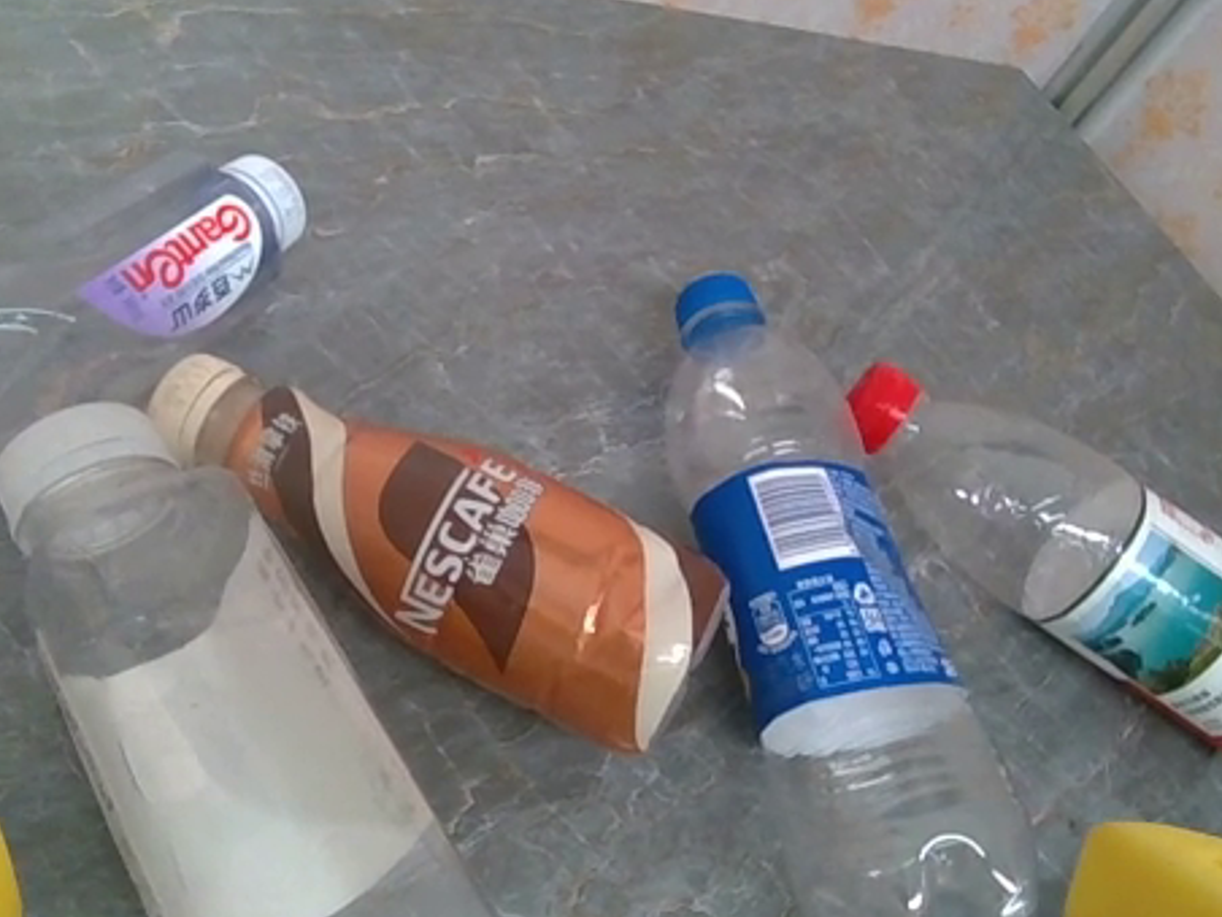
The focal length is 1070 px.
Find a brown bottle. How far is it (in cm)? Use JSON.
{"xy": [496, 569], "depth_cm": 26.4}
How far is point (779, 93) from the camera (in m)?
0.592
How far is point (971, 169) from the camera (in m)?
0.621
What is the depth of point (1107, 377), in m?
0.533
